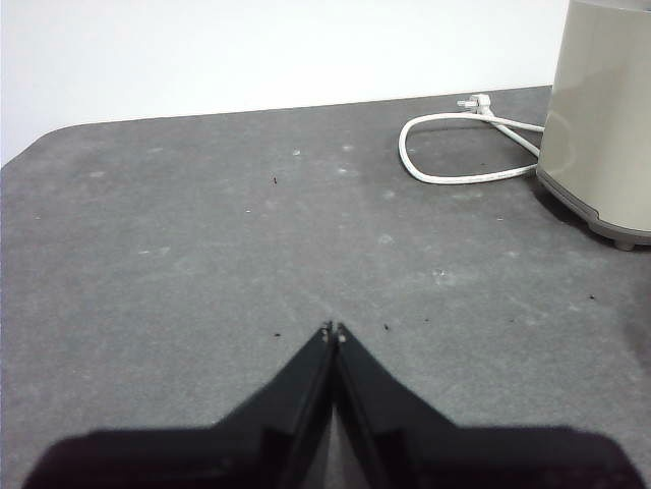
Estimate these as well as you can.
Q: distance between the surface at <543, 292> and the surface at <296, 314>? 175 mm
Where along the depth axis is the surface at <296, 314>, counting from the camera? 322 mm
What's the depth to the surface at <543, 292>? 328 mm
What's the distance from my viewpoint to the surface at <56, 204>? 485 mm
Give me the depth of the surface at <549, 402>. 253 mm
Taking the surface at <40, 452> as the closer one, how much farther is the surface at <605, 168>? 106 mm
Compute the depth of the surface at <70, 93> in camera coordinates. 694 mm
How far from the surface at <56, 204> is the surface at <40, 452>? 318 mm
